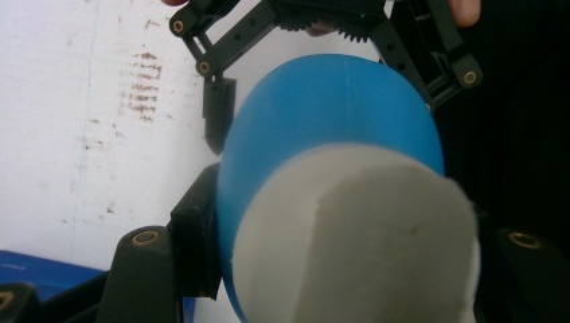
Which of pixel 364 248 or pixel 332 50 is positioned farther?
pixel 332 50

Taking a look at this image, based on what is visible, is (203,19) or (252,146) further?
(203,19)

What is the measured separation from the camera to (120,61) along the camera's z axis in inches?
12.37

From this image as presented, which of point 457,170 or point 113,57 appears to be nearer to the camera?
point 113,57

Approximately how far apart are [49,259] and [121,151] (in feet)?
0.542

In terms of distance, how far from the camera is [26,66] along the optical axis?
319 millimetres

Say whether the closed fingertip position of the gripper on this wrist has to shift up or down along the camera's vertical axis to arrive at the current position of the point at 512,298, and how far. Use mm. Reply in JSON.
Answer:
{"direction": "down", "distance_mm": 19}

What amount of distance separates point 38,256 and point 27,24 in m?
0.265

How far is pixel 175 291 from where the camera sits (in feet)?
0.185

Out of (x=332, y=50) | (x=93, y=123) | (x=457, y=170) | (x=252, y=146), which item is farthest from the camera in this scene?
(x=457, y=170)

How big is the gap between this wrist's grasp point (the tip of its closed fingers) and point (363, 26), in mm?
77

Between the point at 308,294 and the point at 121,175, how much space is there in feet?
1.114

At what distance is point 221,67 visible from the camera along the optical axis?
5.99 inches

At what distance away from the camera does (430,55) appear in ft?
0.452

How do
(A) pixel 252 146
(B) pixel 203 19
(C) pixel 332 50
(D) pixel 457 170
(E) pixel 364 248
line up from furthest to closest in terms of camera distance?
(D) pixel 457 170 → (C) pixel 332 50 → (B) pixel 203 19 → (A) pixel 252 146 → (E) pixel 364 248

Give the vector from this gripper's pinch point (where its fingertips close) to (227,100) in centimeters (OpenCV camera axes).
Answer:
(-4.3, -4.3, 5.7)

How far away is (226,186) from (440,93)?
0.386ft

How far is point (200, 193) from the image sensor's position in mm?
84

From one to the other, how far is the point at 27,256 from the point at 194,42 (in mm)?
369

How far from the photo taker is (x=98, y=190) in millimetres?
336

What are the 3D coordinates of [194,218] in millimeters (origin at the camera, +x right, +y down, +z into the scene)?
(-23, 15, 74)

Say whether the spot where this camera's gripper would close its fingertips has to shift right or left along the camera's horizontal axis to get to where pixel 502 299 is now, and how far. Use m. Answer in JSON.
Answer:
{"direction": "right", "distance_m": 0.036}

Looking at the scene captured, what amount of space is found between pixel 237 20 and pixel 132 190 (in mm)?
222

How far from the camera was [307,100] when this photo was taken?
0.231ft

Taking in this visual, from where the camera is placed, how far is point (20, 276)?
0.310m

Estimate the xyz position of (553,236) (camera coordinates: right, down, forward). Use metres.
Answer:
(0.304, 0.084, 0.329)

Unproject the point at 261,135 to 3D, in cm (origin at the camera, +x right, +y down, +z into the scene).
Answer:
(-0.6, -0.6, 7.1)
